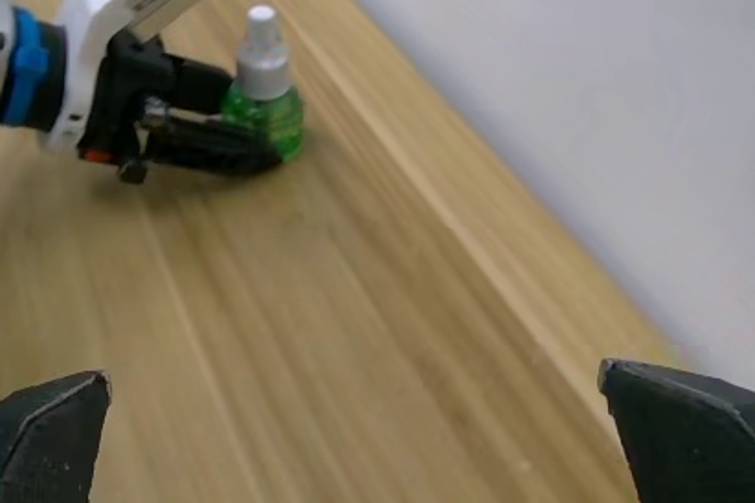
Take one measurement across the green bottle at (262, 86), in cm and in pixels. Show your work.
True size ≈ 5.9 cm
Edge pixels: (262, 6), (262, 131)
Size in the image = 131 - 6 = 125 px
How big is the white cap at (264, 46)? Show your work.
True size ≈ 4.3 cm
Edge pixels: (264, 6), (264, 100)
Size in the image = 100 - 6 = 94 px
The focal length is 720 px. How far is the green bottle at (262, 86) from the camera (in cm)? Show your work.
Depth = focal length * true size / size in the image = 720 * 5.9 / 125 = 34.0 cm
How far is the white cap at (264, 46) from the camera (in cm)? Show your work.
Depth = focal length * true size / size in the image = 720 * 4.3 / 94 = 32.9 cm
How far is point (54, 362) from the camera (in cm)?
30.3
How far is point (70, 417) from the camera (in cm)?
8.7
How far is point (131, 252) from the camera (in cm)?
34.6
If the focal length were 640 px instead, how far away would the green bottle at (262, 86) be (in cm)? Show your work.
Depth = focal length * true size / size in the image = 640 * 5.9 / 125 = 30.2 cm
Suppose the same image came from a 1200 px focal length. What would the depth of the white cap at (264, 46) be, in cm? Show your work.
Depth = focal length * true size / size in the image = 1200 * 4.3 / 94 = 54.9 cm
